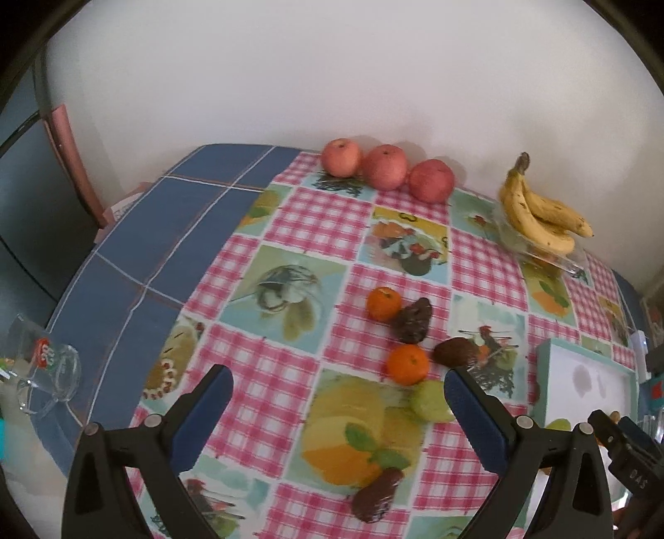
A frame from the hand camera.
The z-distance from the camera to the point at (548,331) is 26.0 cm.
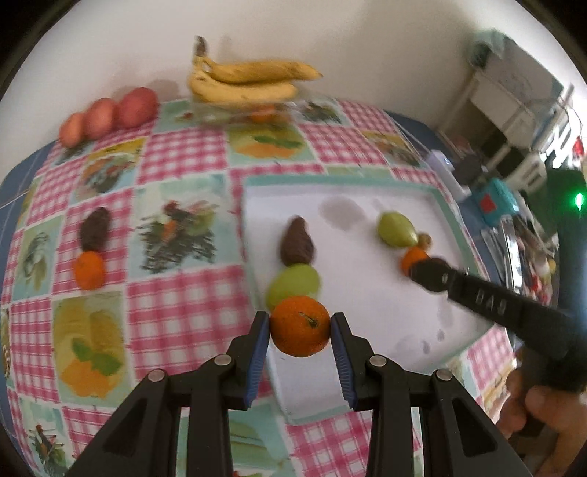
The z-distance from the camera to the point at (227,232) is 22.3 cm.
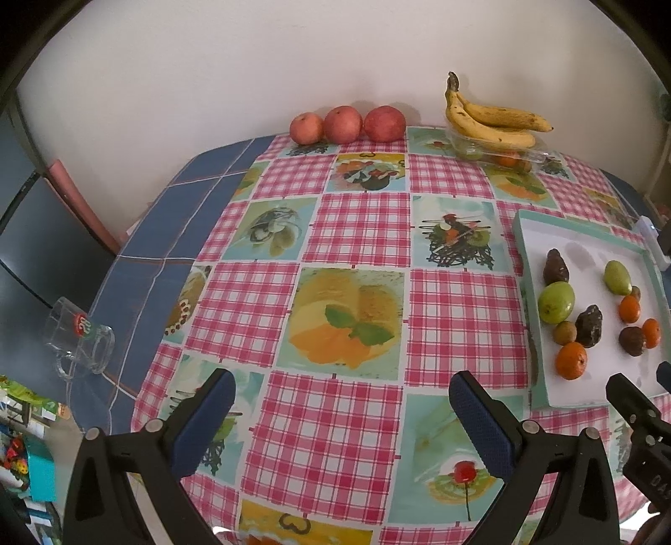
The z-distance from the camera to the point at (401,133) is 40.0 cm.
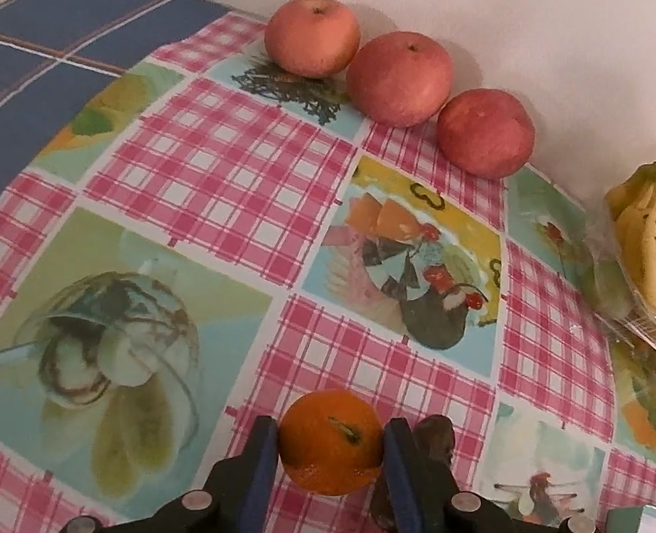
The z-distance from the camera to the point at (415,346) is 19.2 cm.
